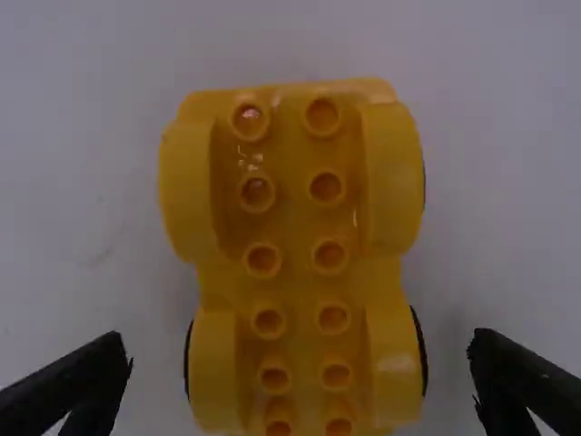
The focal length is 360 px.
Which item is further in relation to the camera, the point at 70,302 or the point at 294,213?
the point at 70,302

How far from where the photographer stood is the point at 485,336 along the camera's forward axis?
88mm

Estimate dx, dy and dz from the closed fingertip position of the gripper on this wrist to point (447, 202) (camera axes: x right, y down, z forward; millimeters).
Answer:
(44, -40, 12)

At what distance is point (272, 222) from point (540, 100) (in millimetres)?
86

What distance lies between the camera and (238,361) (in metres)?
0.078

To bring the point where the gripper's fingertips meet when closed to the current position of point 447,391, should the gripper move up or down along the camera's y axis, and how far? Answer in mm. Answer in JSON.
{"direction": "down", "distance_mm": 23}

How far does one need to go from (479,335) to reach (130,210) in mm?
105

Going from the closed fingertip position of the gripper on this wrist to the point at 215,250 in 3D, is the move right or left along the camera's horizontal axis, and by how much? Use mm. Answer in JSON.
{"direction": "left", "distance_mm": 18}

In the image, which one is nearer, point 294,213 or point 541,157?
point 294,213

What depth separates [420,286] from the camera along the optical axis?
0.112 meters

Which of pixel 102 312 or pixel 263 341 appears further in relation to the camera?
pixel 102 312

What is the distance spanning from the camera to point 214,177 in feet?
0.236

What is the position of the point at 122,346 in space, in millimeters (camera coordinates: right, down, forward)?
(-47, 33, 93)

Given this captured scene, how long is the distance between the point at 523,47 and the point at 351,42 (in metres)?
0.048

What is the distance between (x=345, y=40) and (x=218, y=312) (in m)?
0.079

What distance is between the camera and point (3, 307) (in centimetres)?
11.4

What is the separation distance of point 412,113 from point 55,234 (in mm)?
114

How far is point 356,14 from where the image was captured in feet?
0.315

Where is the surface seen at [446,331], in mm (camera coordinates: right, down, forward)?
(48, 36, 115)

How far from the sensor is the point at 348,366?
8.2cm

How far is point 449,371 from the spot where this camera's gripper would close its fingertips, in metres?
0.058

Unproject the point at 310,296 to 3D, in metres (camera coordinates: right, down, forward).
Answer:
(0.003, 0.017, 0.081)

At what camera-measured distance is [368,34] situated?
0.318ft

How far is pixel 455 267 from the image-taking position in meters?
0.111

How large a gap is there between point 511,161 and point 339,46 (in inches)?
2.37
